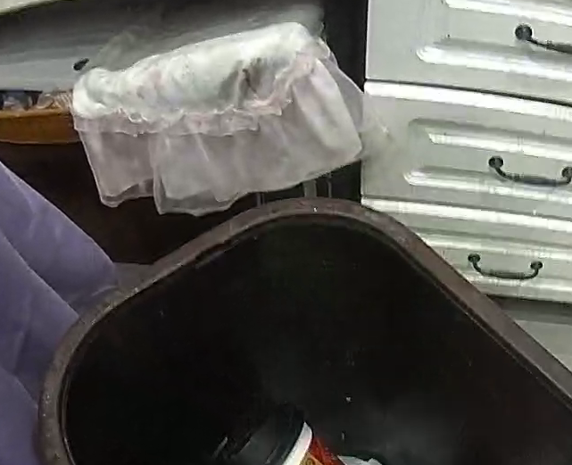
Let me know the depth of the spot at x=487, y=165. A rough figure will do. 65 centimetres or so.
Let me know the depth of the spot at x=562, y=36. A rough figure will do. 52 centimetres or so.
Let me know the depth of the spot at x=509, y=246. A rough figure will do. 74 centimetres or so.
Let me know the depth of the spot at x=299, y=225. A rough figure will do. 30 centimetres or so.
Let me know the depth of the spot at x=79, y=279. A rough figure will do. 42 centimetres or so.
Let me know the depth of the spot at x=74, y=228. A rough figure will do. 43 centimetres or so.
